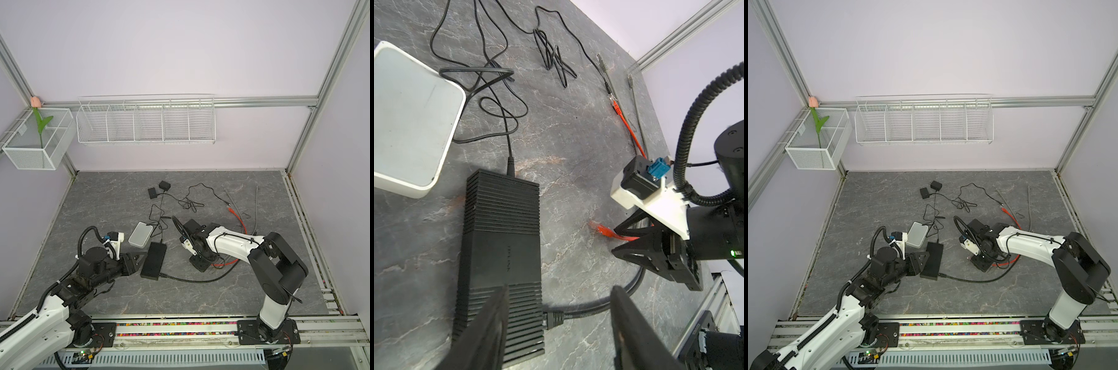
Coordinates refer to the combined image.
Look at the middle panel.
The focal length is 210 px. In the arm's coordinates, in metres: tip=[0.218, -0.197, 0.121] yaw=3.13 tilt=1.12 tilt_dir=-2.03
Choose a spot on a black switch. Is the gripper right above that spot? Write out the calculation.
Black switch: at (502, 230)
Going straight down, the gripper lands at: (475, 301)
Error right in the image ~ 0.014 m
Error up in the image ~ 0.050 m
Image right, in the arm's axes = (cos(yaw), sin(yaw)) = (cos(3.13), sin(3.13)) = (-1.000, 0.012)
Image up, in the arm's axes = (-sin(yaw), cos(yaw)) = (-0.012, -1.000)
Move = error right * image right + error up * image up = 0.014 * (-1.000, 0.012) + 0.050 * (-0.012, -1.000) = (-0.015, -0.050) m
Goal = tip + move = (0.218, -0.197) + (-0.015, -0.050) = (0.203, -0.247) m
Distance to move = sqrt((-0.015)**2 + (-0.050)**2) = 0.052 m
Lined up (within 0.02 m)? 0.052 >= 0.02, so no
